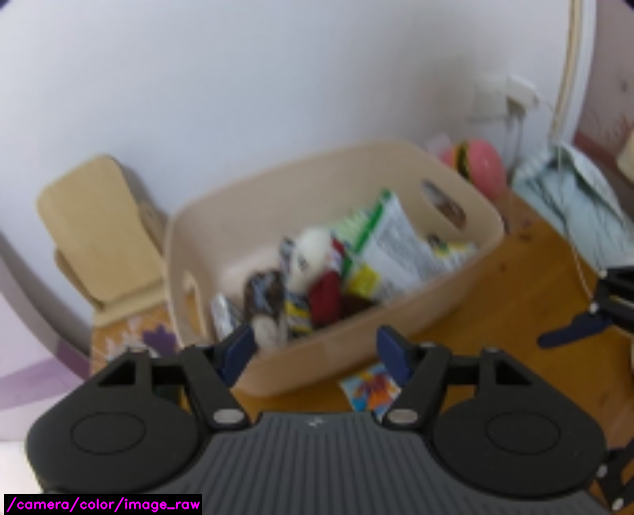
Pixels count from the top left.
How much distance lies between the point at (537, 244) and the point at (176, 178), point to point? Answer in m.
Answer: 0.521 m
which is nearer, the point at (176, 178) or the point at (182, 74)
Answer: the point at (182, 74)
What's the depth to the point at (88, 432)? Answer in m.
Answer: 0.046 m
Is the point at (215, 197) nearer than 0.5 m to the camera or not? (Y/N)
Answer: Y
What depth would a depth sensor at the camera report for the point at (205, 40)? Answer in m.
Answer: 0.228 m
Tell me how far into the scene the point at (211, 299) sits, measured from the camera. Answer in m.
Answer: 0.332 m
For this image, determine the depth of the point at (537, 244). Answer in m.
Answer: 0.361 m
